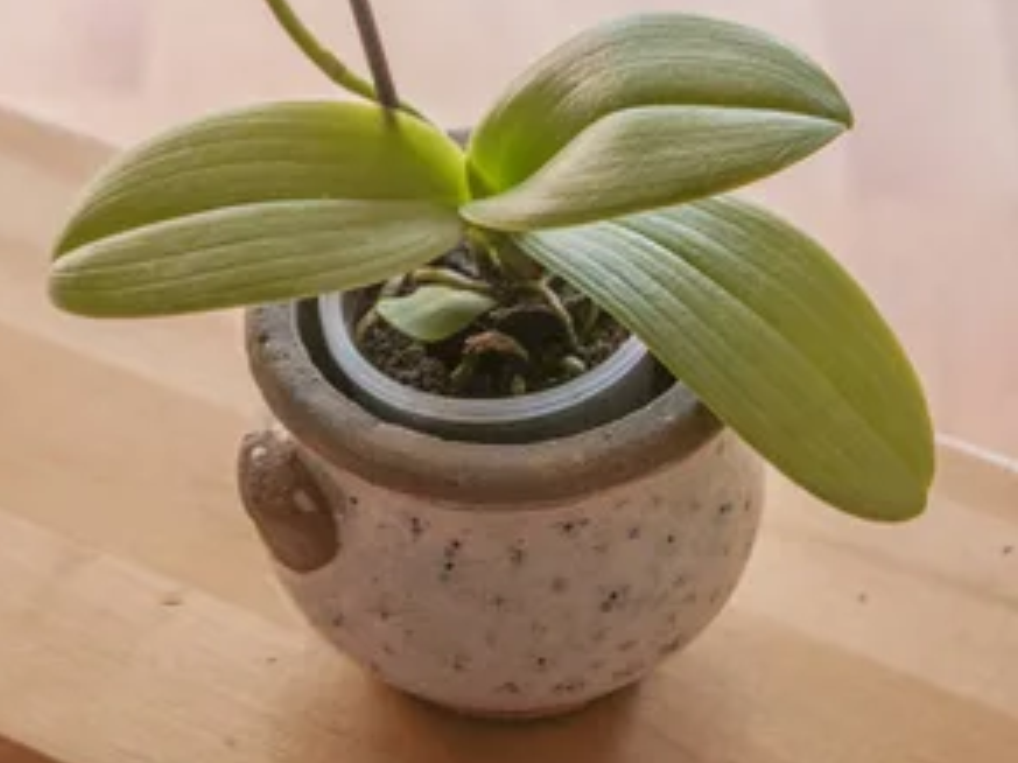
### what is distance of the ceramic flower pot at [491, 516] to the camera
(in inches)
33.4 inches

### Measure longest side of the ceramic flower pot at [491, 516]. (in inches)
4.1 inches

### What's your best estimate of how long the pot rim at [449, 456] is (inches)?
3.6 inches

